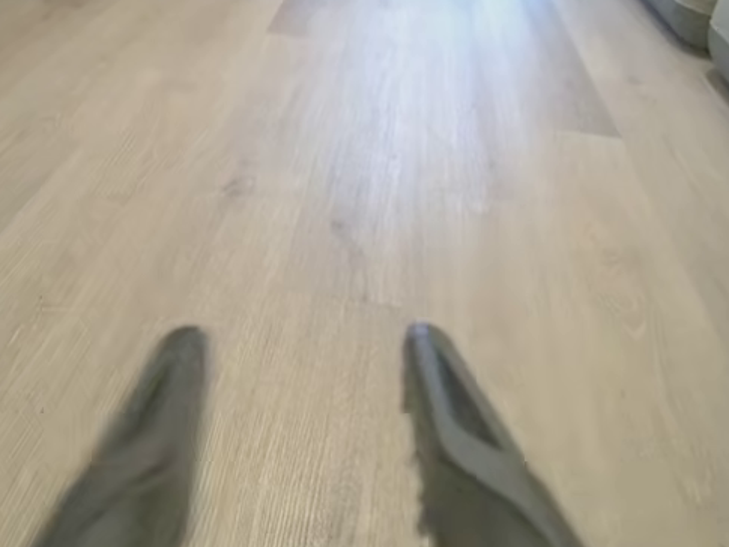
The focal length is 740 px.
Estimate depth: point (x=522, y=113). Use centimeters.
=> Looks like 142.9 cm.
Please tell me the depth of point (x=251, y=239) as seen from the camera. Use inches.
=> It's 38.3 in away.
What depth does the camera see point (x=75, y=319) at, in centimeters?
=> Around 80.6 cm.
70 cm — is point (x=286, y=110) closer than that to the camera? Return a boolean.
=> false
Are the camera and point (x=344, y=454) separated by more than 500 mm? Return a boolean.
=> true
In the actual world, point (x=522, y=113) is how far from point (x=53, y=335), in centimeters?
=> I'd say 98.6 cm.
